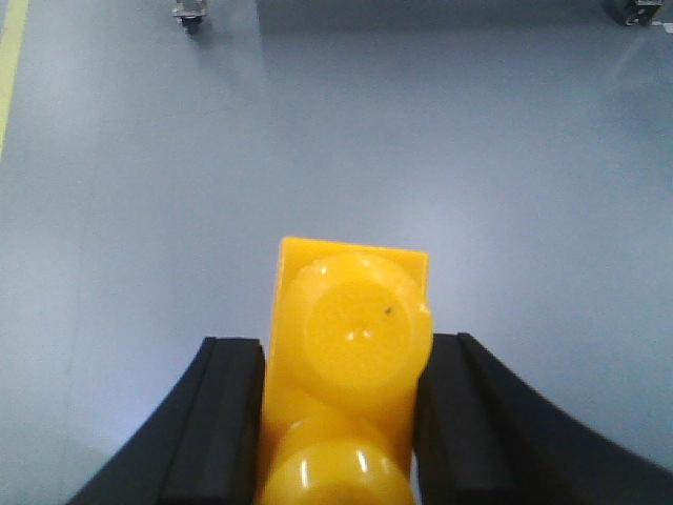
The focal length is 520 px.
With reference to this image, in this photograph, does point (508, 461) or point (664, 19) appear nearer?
point (508, 461)

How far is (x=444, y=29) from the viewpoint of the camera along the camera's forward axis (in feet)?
5.458

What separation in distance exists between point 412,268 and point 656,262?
1461mm

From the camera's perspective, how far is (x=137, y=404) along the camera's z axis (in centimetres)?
104.6

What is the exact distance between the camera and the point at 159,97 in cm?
140.4

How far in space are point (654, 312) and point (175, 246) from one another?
115.9 cm

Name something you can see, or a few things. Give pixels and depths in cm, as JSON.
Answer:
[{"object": "yellow brick", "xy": [353, 322], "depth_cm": 10.8}]

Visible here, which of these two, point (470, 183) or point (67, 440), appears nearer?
point (67, 440)

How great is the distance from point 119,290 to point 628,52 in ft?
5.616

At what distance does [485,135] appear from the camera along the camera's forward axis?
1481mm

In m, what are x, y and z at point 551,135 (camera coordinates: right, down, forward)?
(0.622, -0.286, 1.514)

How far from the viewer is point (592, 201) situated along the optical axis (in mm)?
1420

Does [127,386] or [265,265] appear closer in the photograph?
[127,386]

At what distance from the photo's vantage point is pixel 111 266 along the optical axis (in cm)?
117.2

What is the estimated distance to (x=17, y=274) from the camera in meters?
1.141

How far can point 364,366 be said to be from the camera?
0.101m

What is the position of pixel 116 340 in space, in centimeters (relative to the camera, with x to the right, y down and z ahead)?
(-45.8, 22.2, 109.9)

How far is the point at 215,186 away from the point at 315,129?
320 millimetres
